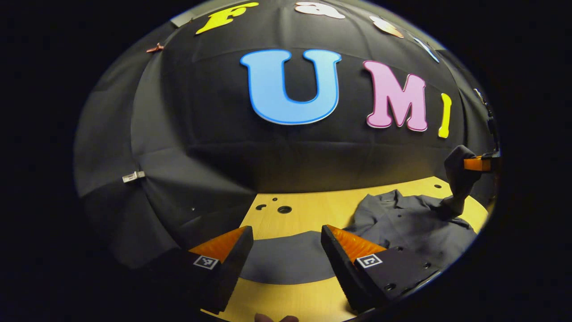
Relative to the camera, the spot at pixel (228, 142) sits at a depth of 18.3 in.
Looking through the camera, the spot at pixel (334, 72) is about 14.1 in away.
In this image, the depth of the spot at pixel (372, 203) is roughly 18.1 in.
